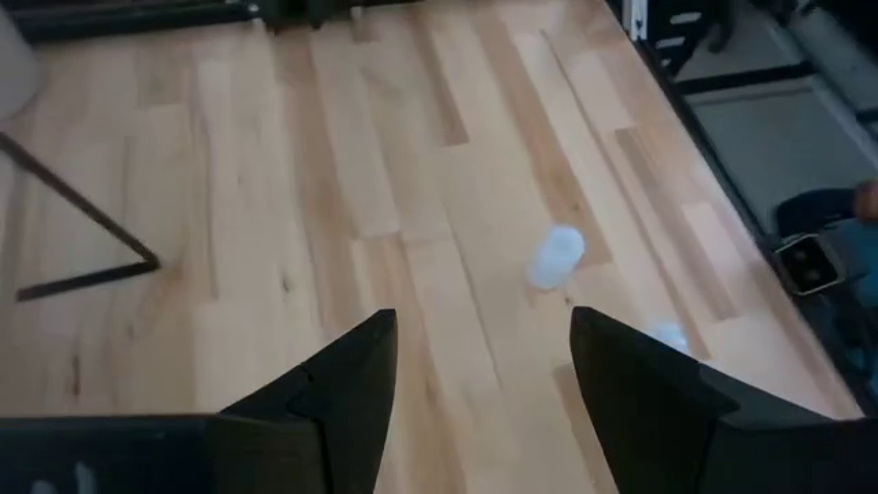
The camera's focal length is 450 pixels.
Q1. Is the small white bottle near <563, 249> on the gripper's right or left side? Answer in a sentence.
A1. For alignment with the small white bottle near <563, 249>, the direction of travel is right.

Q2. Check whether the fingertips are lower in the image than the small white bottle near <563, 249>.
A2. Yes.

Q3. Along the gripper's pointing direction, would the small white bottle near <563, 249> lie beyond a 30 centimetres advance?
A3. no

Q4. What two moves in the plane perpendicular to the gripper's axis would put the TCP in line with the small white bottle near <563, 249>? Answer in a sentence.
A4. The in-plane displacement from the gripper axis to the small white bottle near <563, 249> amounts to 7.7 centimetres right and 5.4 centimetres down.

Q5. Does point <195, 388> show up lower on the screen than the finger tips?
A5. Yes.

